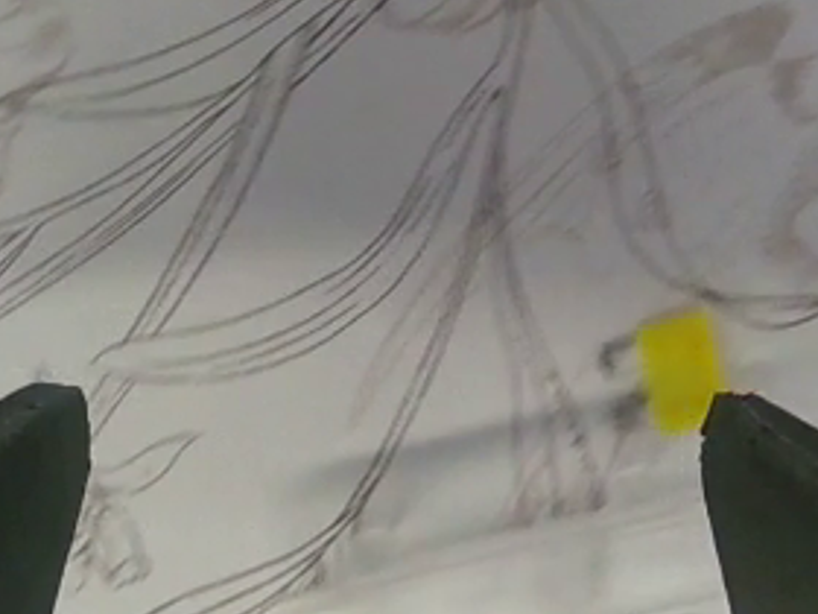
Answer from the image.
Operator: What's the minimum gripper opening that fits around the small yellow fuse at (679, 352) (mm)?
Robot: 13
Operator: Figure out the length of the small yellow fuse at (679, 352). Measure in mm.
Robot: 20
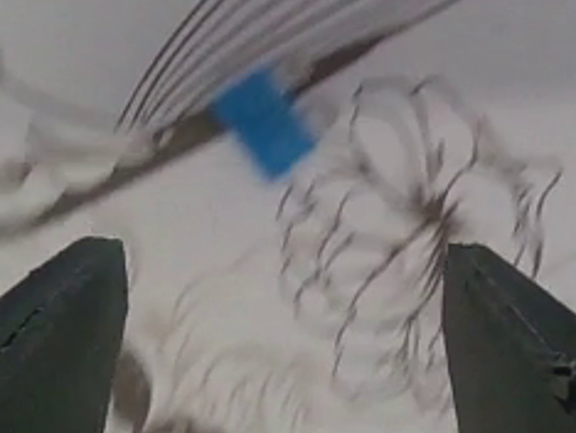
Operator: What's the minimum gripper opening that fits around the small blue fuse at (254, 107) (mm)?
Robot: 12
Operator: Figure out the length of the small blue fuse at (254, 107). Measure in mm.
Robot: 19
